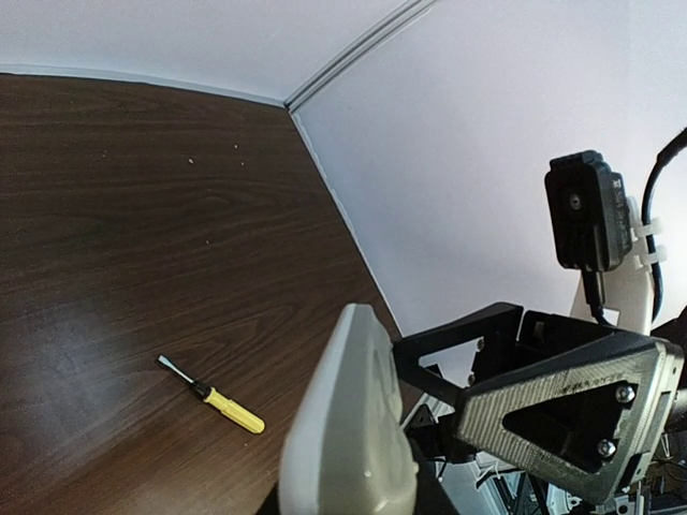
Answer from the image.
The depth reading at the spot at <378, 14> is 25.0 inches.
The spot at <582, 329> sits 5.5 inches from the camera.
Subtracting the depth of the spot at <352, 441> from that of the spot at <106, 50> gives 12.4 inches.
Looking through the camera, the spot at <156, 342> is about 13.7 inches away.
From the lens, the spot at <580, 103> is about 21.1 inches away.
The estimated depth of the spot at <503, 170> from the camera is 25.1 inches.
